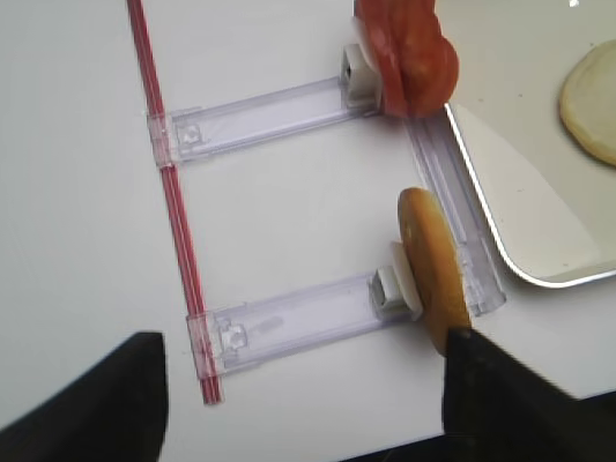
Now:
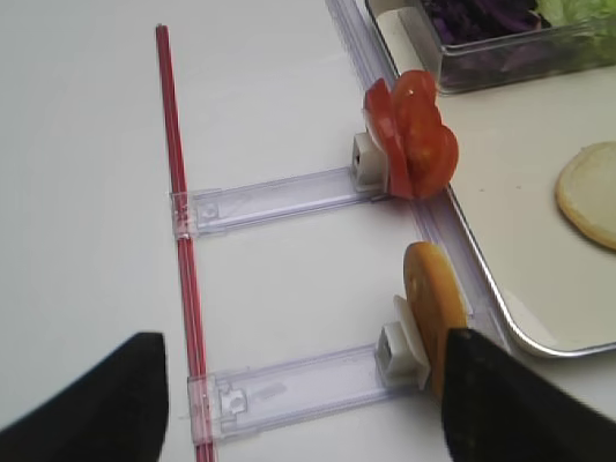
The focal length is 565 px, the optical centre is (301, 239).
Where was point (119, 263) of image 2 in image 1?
[103, 197]
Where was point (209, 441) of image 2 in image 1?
[213, 375]
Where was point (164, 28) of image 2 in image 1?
out of view
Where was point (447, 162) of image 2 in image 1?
[446, 80]
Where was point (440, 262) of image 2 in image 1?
[437, 221]
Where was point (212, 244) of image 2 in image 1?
[197, 171]
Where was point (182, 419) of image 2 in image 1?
[185, 354]
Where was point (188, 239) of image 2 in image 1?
[172, 167]
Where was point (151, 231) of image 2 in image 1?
[133, 159]
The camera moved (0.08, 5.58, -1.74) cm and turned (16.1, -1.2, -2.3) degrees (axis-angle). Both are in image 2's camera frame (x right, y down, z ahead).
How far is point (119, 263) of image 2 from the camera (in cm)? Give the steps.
In image 1: (103, 197)
Lens distortion: small
With the camera's turn undone = (103, 197) rotated by (-16.1, 1.2, 2.3) degrees = (112, 349)
Parallax in y = 349 − 263 = 86 px
Pixels from centre = 349 − 239 = 110 px
Depth = (focal length × move down − pixels from centre × move ahead) ÷ parallax = (565 × 5.58 − 110 × (-1.74)) ÷ 86 = (3152.7 − (-191.4)) ÷ 86 = 3344.1 ÷ 86 = 38.9 cm
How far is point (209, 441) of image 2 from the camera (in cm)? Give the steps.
In image 1: (213, 375)
Lens distortion: small
With the camera's turn undone = (213, 375) rotated by (-16.1, 1.2, 2.3) degrees = (206, 555)
Parallax in y = 555 − 441 = 114 px
Pixels from centre = 555 − 239 = 316 px
Depth = (focal length × move down − pixels from centre × move ahead) ÷ parallax = (565 × 5.58 − 316 × (-1.74)) ÷ 114 = (3152.7 − (-549.84)) ÷ 114 = 3702.54 ÷ 114 = 32.5 cm
